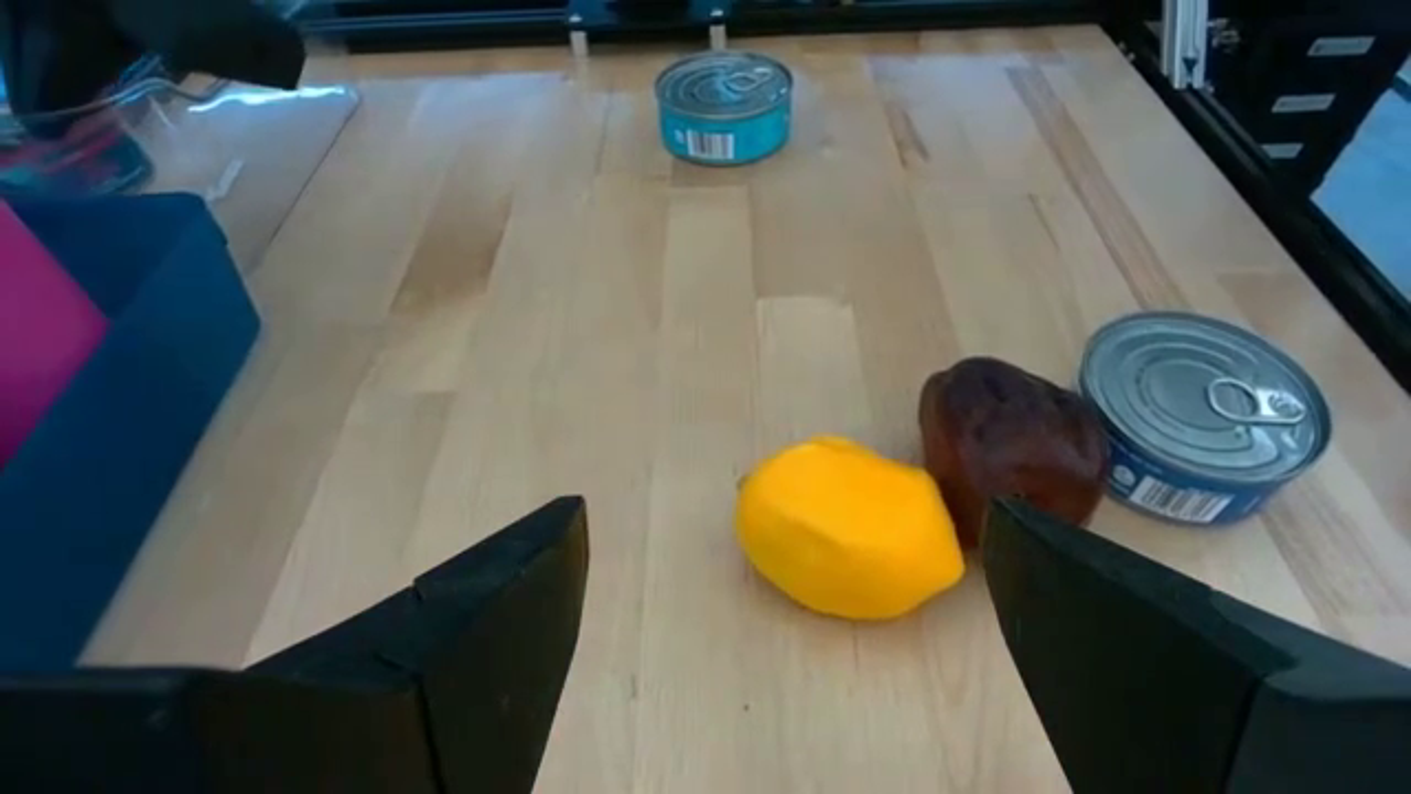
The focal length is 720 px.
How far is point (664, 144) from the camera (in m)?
0.473
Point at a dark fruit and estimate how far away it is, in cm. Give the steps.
Pixel: (1010, 437)
Edge pixels: (925, 463), (1102, 425)
Size in pixels = √((1102 - 925)² + (463 - 425)²) = 181 px
Physical size ≈ 6.3 cm
Depth = focal length × physical size / size in pixels = 720 × 6.3 / 181 = 25.1 cm
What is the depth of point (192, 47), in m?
0.279
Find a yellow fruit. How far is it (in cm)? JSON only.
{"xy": [849, 528], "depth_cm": 23.9}
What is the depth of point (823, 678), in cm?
24.5
